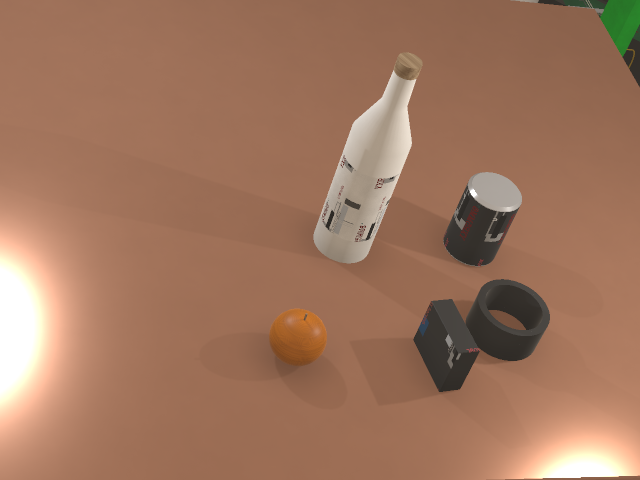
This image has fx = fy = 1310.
How far back from the lens is the box at 446,345?
A: 5.1 ft B: 9.4 ft C: 17.5 ft
A

The spot at 46,332 is how far from the camera?
A: 4.9 ft B: 3.2 ft C: 2.1 ft D: 7.4 ft
A

Depth-wise, the bottle at 368,169 or the spot at 575,80: which comes first?
A: the spot at 575,80 B: the bottle at 368,169
B

Would you say the can at 482,219 lies more than 2.3 ft from where the camera is?
A: Yes B: No
A

